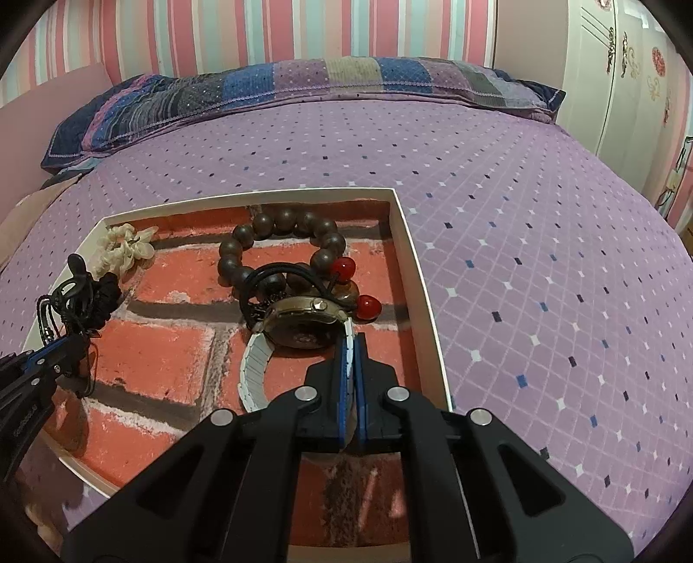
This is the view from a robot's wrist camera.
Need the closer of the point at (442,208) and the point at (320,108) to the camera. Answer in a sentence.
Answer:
The point at (442,208) and the point at (320,108) differ in depth, and the closer of them is the point at (442,208).
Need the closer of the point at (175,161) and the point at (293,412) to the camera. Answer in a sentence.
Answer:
The point at (175,161) and the point at (293,412) differ in depth, and the closer of them is the point at (293,412).
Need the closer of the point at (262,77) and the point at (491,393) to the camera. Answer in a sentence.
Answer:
The point at (262,77) and the point at (491,393) differ in depth, and the closer of them is the point at (491,393).
